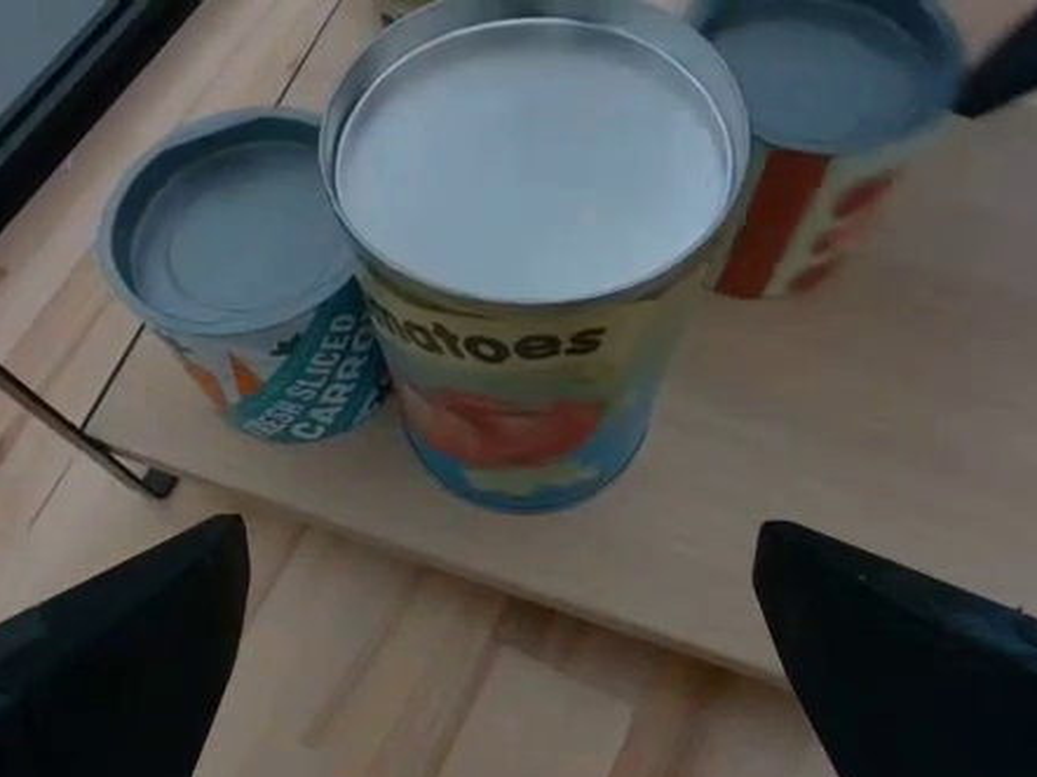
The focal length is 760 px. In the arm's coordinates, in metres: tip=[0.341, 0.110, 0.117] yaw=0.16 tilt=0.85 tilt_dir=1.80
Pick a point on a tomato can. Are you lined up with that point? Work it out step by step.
Tomato can: pixel (531, 259)
Where the gripper would land, going straight down: (523, 703)
Gap right in the image ≈ 0.004 m
Gap up in the image ≈ 0.041 m
Image right, in the arm's axes = (cos(yaw), sin(yaw)) = (cos(0.16), sin(0.16)) = (0.987, 0.159)
Image up, in the arm's axes = (-sin(yaw), cos(yaw)) = (-0.159, 0.987)
Move = gap right × image right + gap up × image up = 0.004 × (0.987, 0.159) + 0.041 × (-0.159, 0.987) = (-0.003, 0.041) m
Goal = tip + move = (0.341, 0.110) + (-0.003, 0.041) = (0.338, 0.151) m
Length of the move = √((-0.003)² + 0.041²) = 0.041 m
Lined up (within 0.02 m)? 0.041 ≥ 0.02, so no
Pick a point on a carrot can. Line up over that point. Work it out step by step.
Carrot can: pixel (235, 268)
Where the gripper would land, going straight down: (523, 703)
Gap right in the image ≈ -0.060 m
Gap up in the image ≈ 0.078 m
Image right, in the arm's axes = (cos(yaw), sin(yaw)) = (cos(0.16), sin(0.16)) = (0.987, 0.159)
Image up, in the arm's axes = (-sin(yaw), cos(yaw)) = (-0.159, 0.987)
Move = gap right × image right + gap up × image up = -0.060 × (0.987, 0.159) + 0.078 × (-0.159, 0.987) = (-0.072, 0.067) m
Goal = tip + move = (0.341, 0.110) + (-0.072, 0.067) = (0.269, 0.177) m
Length of the move = √((-0.072)² + 0.067²) = 0.098 m
Lined up to begin with (within 0.02 m)? 0.098 ≥ 0.02, so no
